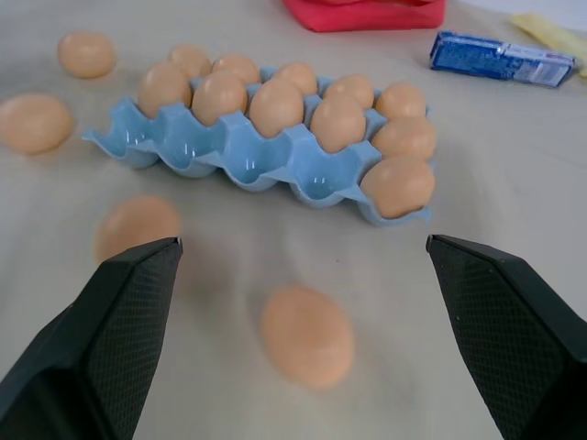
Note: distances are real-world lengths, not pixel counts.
Please determine how far apart point (x=293, y=385) and point (x=308, y=372) are. No need to be exact. Spell it out.
Answer:
two centimetres
Camera-to-point (x=262, y=89) range? No need to be exact. Spell it out.
Answer:
twenty-six centimetres
closest to cam between point (x=112, y=312) and point (x=260, y=280)?
Answer:
point (x=112, y=312)
Tell me the distance from the camera to point (x=308, y=372). No need to be exact. Spell it out.
Answer:
fifteen centimetres
Length of the straight line joining point (x=260, y=280) and point (x=112, y=312)? No need to be exact. Spell it out.
Answer:
fourteen centimetres
Pick the farther one: point (x=331, y=82) or point (x=138, y=248).
Answer:
point (x=331, y=82)
Please compute the straight-line distance between point (x=138, y=248) and point (x=331, y=82). No need to be exact. Spell it out.
Answer:
twenty-six centimetres
